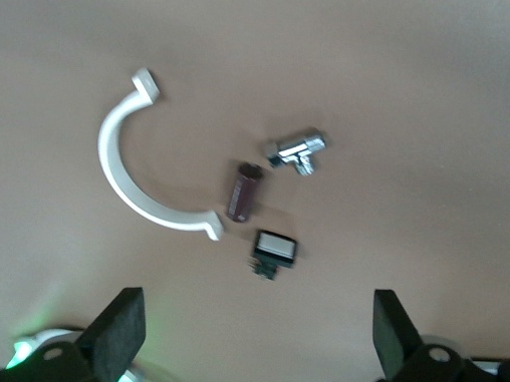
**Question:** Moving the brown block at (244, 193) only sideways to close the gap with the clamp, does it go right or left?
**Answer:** Left

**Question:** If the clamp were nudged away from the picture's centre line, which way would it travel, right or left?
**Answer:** Left

